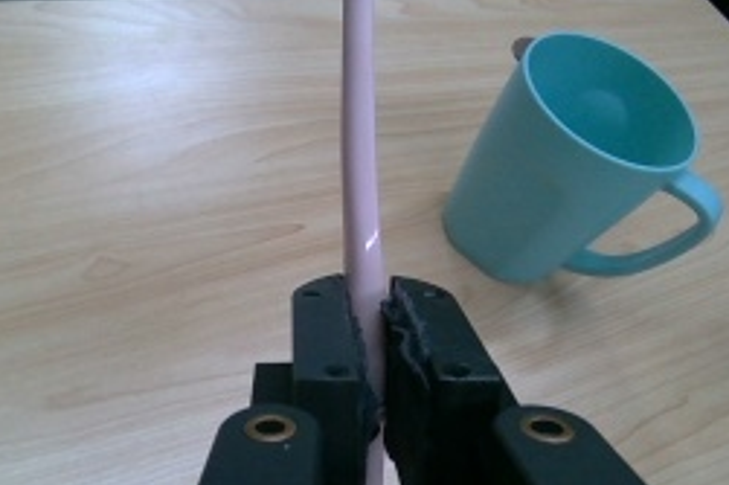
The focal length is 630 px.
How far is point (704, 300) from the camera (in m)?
0.381
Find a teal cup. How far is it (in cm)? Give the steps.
Pixel: (532, 178)
Edges: (487, 124), (701, 240)
Size in the image = sqrt((701 - 487)^2 + (240 - 124)^2) = 243 px
Real size ≈ 11.1 cm
Depth = focal length * real size / size in the image = 630 * 11.1 / 243 = 28.8 cm
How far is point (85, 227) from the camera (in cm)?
29.3
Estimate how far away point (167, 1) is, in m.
0.390
